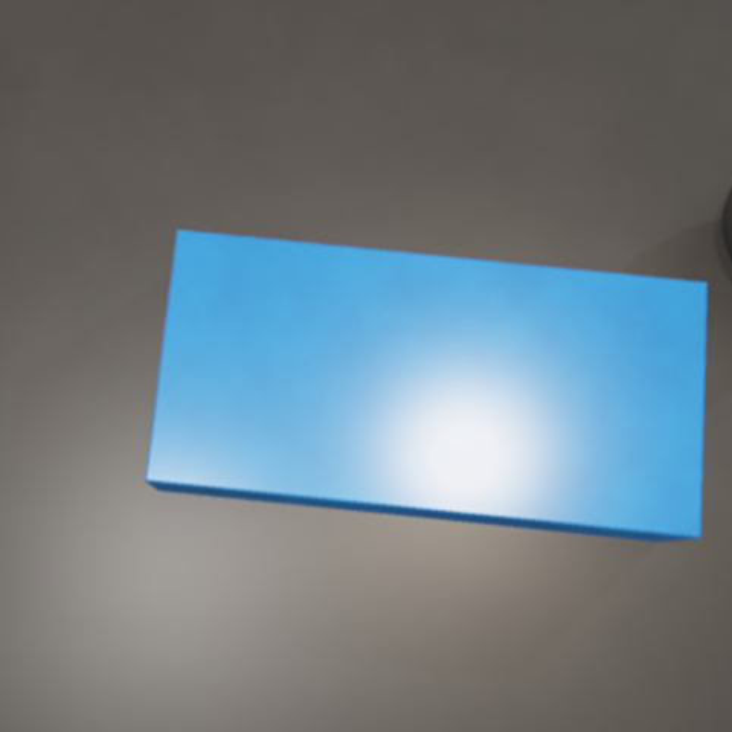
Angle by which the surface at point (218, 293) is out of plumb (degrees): 90
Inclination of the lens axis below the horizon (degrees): 78
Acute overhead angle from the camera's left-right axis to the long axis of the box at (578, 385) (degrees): 5
